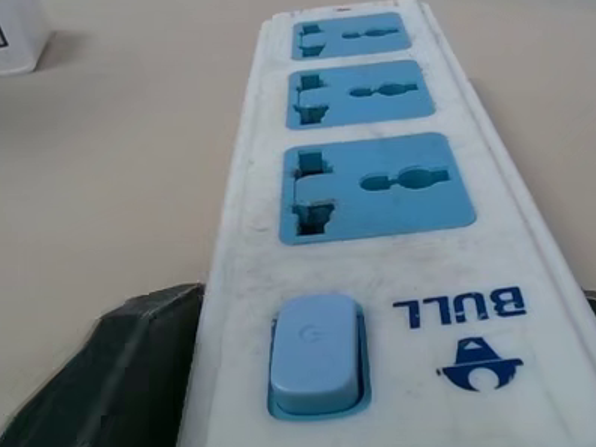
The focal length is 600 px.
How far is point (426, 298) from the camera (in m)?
0.080
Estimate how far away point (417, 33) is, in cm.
16.5
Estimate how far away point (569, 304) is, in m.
0.077
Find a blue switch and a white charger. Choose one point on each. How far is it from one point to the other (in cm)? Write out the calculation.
Blue switch: pixel (316, 351), depth ~ 7.0 cm
White charger: pixel (2, 12), depth ~ 25.3 cm
Difference across the image ~ 18.0 cm
Depth difference = 25.3 - 7.0 = 18.3 cm
Straight-line distance = sqrt(difference across the image**2 + depth difference**2) = sqrt(18.0**2 + 18.3**2) = 25.7 cm
